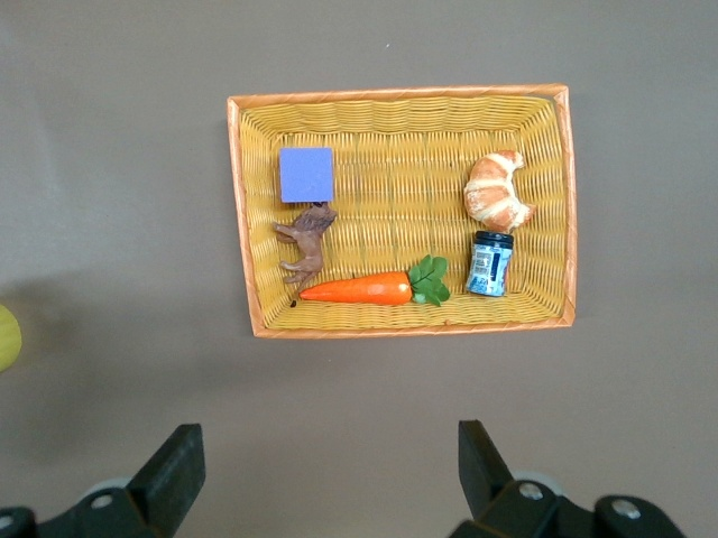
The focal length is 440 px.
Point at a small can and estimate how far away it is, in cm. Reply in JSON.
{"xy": [489, 265], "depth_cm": 53.0}
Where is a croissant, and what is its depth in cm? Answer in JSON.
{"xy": [497, 194], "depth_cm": 51.9}
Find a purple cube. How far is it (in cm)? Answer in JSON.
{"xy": [306, 175], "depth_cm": 49.6}
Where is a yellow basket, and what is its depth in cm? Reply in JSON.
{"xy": [241, 224], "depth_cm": 49.7}
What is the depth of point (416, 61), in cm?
54.9
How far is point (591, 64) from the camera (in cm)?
54.9
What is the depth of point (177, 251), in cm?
56.9
